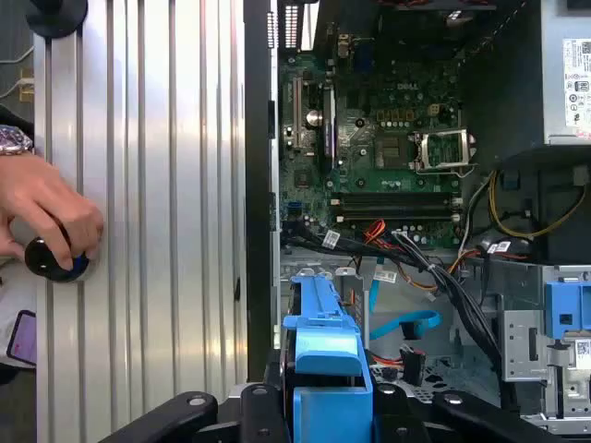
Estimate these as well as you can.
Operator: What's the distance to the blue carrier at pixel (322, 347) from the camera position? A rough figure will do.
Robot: ~113 mm.
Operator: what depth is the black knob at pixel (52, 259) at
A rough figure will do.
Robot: ~408 mm.
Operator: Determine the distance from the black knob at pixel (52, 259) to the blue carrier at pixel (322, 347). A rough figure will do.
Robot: ~407 mm.
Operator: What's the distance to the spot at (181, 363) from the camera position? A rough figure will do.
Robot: ~464 mm.
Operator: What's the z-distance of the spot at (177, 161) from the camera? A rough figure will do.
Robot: ~469 mm.
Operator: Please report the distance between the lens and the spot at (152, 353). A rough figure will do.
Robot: ~464 mm.
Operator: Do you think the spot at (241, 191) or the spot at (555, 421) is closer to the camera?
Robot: The spot at (555, 421).
